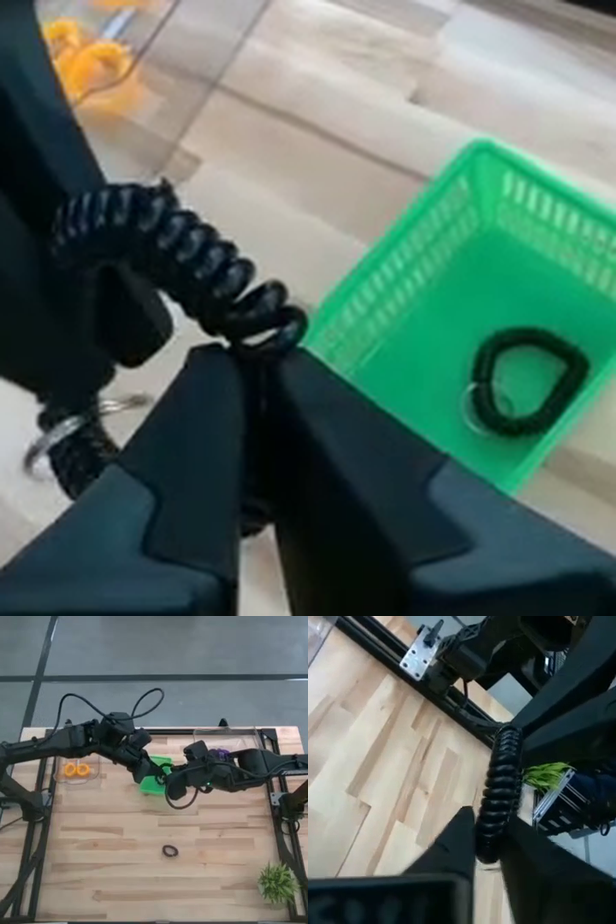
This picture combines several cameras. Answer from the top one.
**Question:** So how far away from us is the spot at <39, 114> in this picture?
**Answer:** The camera is 5.1 in from the spot at <39, 114>.

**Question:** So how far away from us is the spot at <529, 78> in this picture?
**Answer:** The camera is 20.0 in from the spot at <529, 78>.

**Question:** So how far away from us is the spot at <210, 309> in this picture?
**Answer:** The camera is 4.2 in from the spot at <210, 309>.

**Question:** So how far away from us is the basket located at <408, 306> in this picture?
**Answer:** The camera is 18.1 in from the basket located at <408, 306>.

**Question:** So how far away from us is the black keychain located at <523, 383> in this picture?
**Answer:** The camera is 17.3 in from the black keychain located at <523, 383>.

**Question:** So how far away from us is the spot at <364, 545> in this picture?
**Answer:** The camera is 2.7 in from the spot at <364, 545>.

